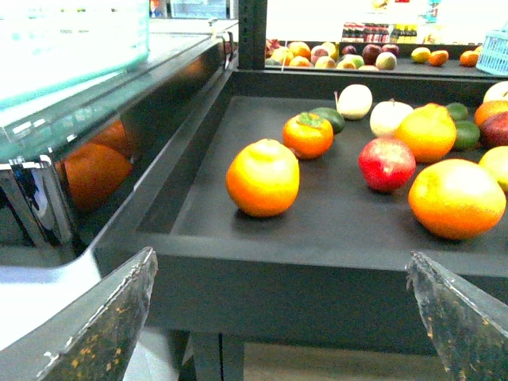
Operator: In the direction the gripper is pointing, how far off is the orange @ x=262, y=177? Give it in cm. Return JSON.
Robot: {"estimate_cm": 23.2}
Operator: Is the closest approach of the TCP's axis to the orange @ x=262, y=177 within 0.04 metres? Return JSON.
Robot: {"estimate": false}
